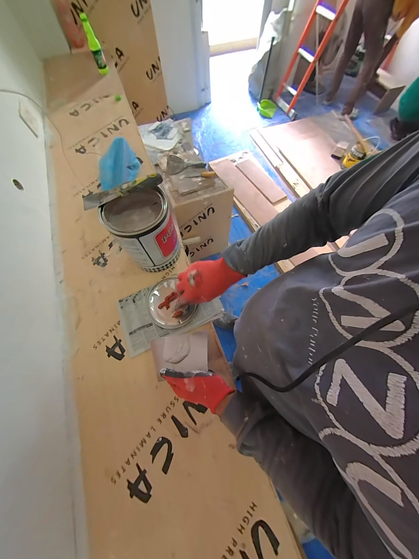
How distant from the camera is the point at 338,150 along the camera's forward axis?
1979 mm

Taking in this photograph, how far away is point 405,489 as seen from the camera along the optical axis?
0.408 ft

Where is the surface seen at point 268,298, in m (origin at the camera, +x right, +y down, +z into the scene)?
(0.101, 0.033, 0.317)

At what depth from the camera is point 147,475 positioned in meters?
0.414

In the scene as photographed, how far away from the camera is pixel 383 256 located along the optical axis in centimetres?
17.3

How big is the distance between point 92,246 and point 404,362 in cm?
76.6

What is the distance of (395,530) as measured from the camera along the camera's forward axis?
0.134m

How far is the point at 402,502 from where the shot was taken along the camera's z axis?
12.6 centimetres

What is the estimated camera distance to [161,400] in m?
0.469

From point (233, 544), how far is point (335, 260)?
1.931ft

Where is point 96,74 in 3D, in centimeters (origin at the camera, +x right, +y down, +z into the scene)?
(-70.6, -128.5, 115.4)

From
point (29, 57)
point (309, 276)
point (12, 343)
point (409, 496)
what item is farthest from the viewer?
point (29, 57)

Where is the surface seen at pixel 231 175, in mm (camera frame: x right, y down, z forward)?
(230, -1111, 1964)

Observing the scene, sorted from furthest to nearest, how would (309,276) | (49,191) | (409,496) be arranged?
1. (49,191)
2. (309,276)
3. (409,496)

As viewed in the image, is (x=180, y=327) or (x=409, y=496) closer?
(x=409, y=496)

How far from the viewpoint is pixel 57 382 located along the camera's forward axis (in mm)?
469

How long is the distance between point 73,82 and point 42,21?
0.963ft

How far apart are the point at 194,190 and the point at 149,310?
77.4cm

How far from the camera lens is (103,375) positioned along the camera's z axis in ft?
1.616

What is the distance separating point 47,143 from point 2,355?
37.40 inches

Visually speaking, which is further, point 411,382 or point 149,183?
point 149,183

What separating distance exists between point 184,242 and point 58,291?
806mm
